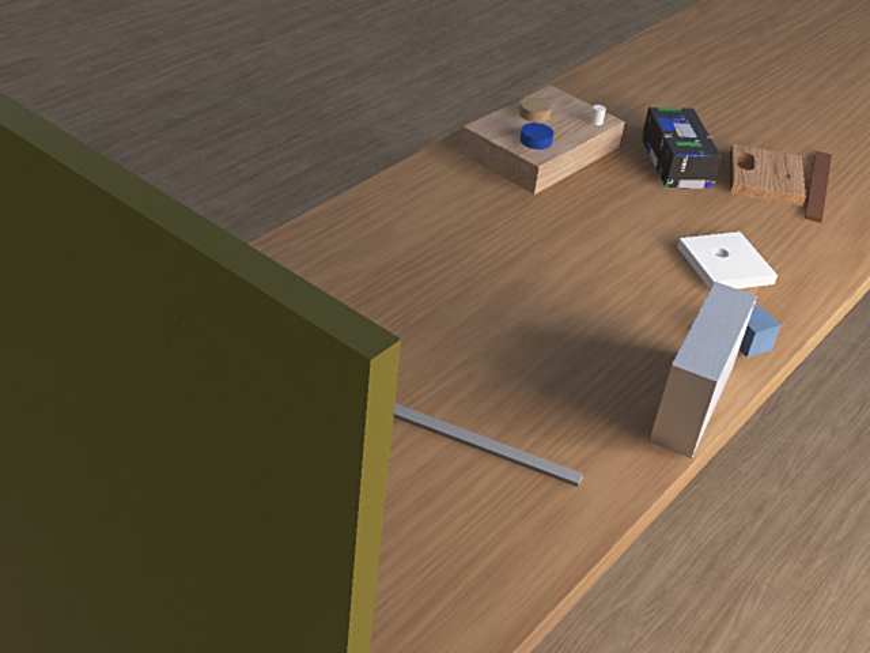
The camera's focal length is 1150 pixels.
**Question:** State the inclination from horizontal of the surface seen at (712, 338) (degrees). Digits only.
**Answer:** 0

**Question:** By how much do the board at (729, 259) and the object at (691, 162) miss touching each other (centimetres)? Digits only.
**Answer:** 12

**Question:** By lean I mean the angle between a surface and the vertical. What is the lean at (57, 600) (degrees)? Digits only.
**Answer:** 0

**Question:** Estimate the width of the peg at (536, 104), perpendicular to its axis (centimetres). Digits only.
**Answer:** 4

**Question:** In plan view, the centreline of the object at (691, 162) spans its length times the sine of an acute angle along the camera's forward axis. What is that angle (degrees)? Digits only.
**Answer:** 83

